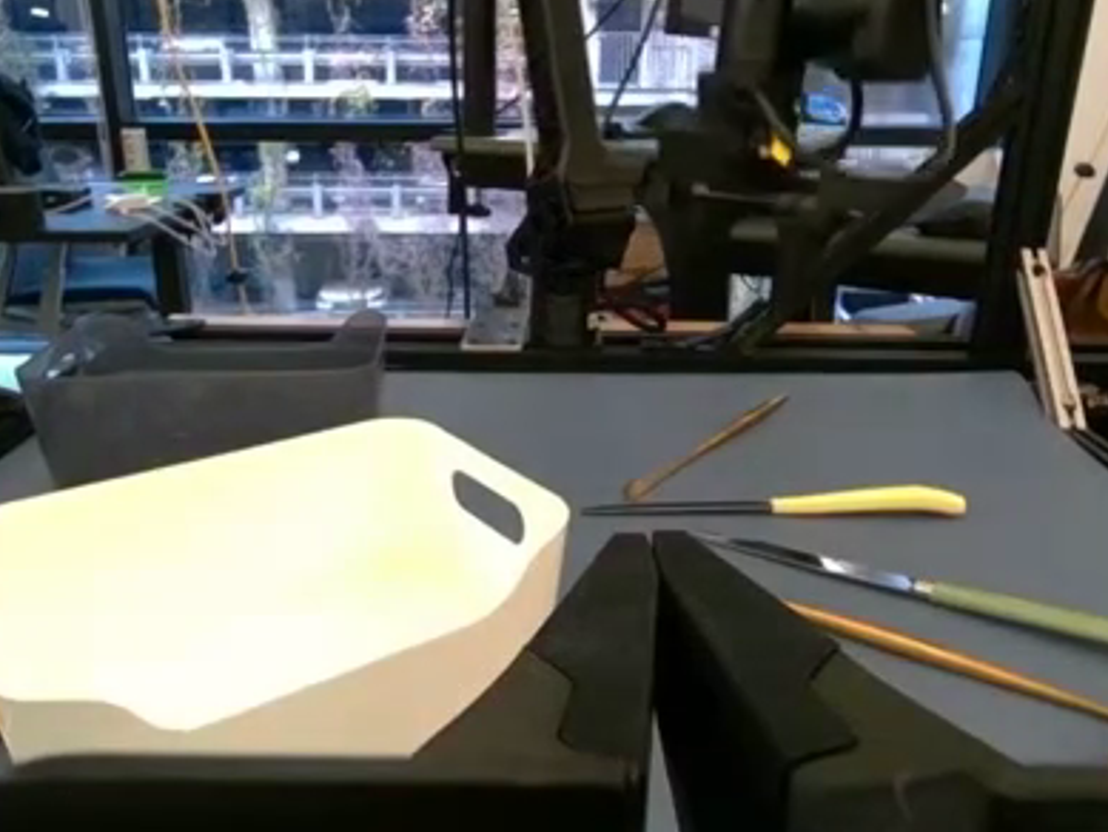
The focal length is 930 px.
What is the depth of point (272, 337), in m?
0.805
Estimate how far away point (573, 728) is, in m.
0.062
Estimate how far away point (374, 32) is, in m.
2.976
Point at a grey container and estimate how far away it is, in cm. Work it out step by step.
Location: (140, 400)
Endpoints: (31, 412), (382, 338)
Size in the image = sqrt((382 - 31)^2 + (412 - 338)^2) = 359 px
Physical size ≈ 21.0 cm
Distance = focal length * physical size / size in the image = 930 * 21.0 / 359 = 54.4 cm
